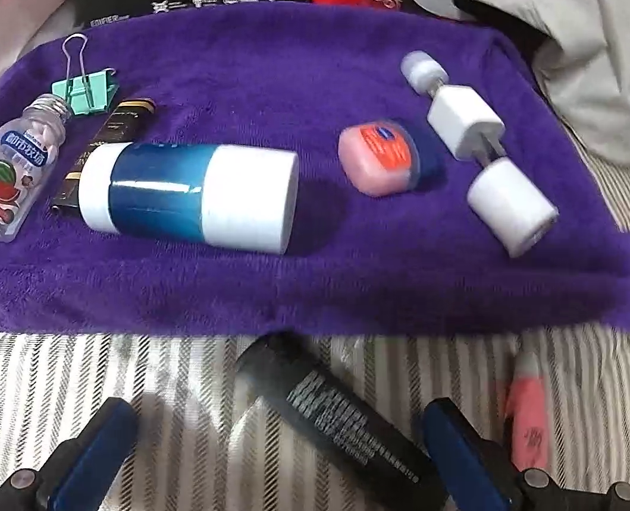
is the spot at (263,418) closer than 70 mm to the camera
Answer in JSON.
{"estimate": false}
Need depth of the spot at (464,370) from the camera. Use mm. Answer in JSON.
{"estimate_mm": 119}
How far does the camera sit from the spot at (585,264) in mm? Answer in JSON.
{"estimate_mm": 126}
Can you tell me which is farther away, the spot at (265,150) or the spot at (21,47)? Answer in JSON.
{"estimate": "spot at (21,47)"}
